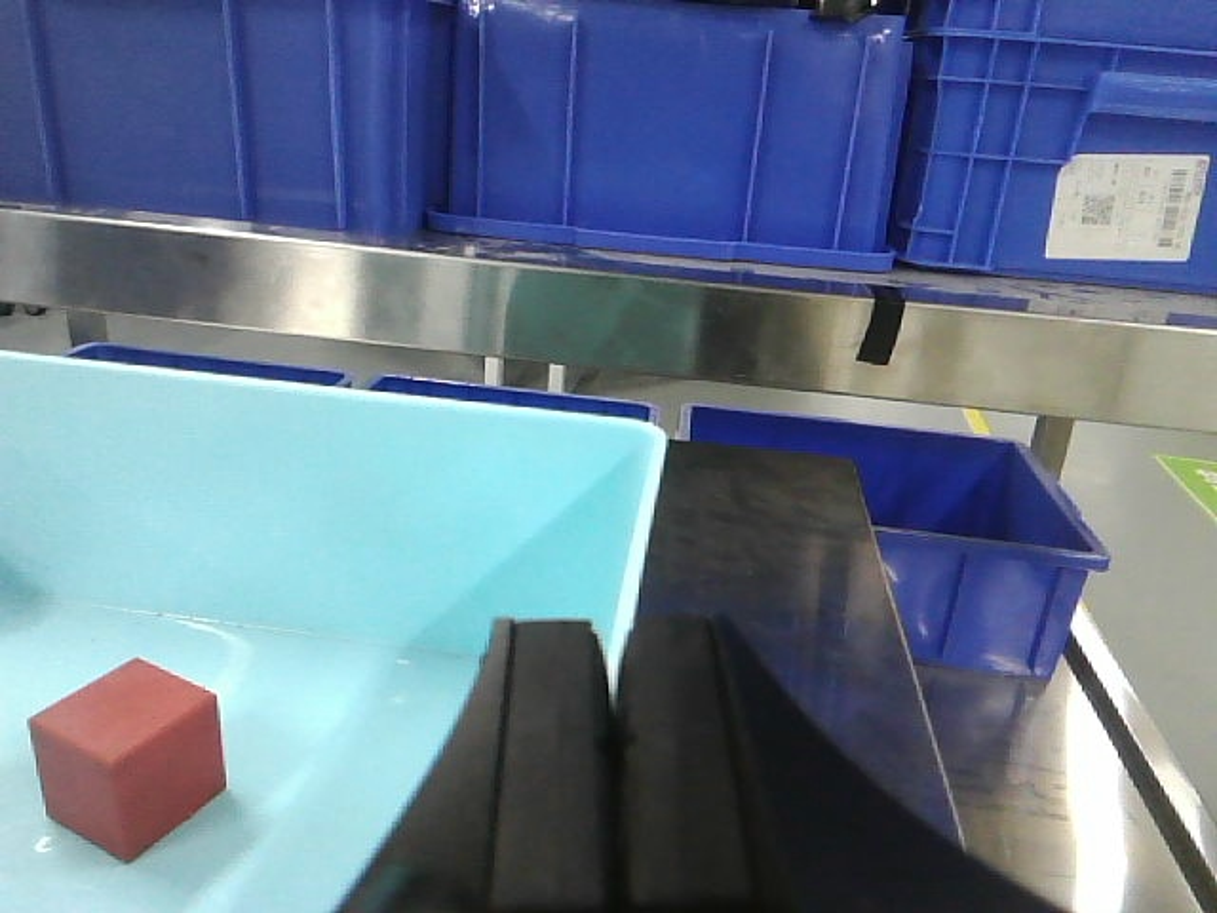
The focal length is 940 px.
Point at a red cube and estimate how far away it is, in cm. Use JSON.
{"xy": [128, 756], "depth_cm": 24.9}
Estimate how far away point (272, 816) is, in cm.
27.6
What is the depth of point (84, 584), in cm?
36.1
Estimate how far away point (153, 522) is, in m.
0.349
